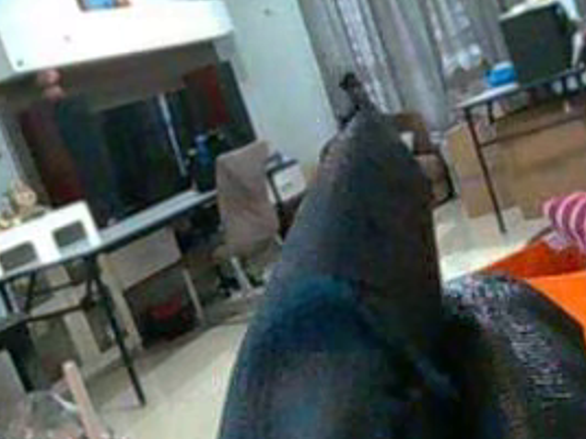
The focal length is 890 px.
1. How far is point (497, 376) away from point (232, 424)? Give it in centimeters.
About 2.1 cm
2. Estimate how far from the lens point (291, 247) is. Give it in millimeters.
About 74 mm
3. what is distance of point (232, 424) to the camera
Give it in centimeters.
About 6.7 cm
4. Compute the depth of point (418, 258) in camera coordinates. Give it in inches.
About 2.9 in
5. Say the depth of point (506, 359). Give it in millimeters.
About 70 mm
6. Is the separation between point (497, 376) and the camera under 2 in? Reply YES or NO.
NO
